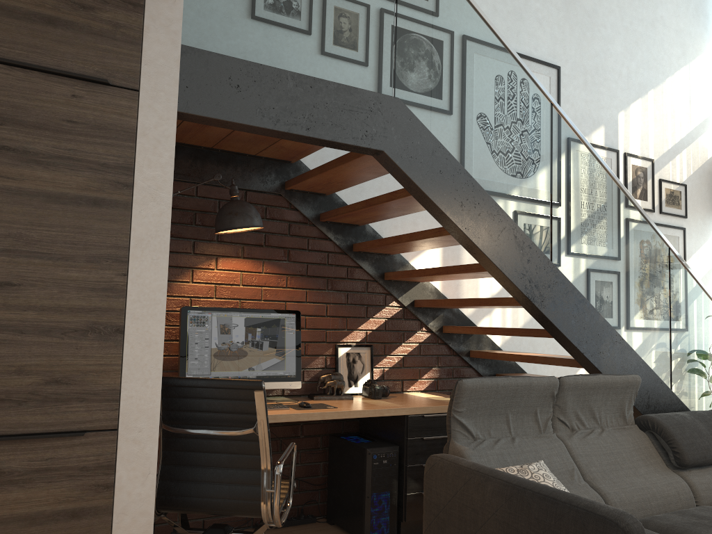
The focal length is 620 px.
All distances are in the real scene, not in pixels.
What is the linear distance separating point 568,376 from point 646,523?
74cm

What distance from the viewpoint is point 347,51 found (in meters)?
2.80

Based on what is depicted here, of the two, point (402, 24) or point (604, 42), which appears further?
point (604, 42)

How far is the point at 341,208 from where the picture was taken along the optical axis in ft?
12.2

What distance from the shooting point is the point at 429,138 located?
9.67 ft

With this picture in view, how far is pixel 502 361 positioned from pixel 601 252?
54.6 inches

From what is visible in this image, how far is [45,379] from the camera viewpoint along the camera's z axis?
1.94 m

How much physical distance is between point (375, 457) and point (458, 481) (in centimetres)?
95

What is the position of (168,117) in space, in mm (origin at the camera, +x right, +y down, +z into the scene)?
(-662, -529, 2177)

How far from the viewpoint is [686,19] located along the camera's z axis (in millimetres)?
6169

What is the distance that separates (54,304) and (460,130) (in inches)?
80.4

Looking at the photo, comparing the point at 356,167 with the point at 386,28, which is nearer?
the point at 386,28

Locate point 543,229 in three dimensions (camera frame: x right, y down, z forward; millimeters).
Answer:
(1019, -202, 3355)

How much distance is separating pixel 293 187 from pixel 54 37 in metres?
1.90

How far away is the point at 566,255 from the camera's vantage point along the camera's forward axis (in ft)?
11.3

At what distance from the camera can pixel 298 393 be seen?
3834 mm

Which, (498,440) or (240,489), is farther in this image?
(498,440)

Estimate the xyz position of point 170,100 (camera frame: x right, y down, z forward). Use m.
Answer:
(-0.66, -0.59, 2.18)

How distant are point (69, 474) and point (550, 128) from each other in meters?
2.86

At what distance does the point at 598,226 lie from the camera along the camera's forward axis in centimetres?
358

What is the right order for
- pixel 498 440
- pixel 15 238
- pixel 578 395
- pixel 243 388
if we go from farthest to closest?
pixel 578 395, pixel 498 440, pixel 243 388, pixel 15 238

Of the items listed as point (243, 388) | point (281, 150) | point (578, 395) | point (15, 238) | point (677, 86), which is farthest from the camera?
point (677, 86)

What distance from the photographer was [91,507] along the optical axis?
1.98m
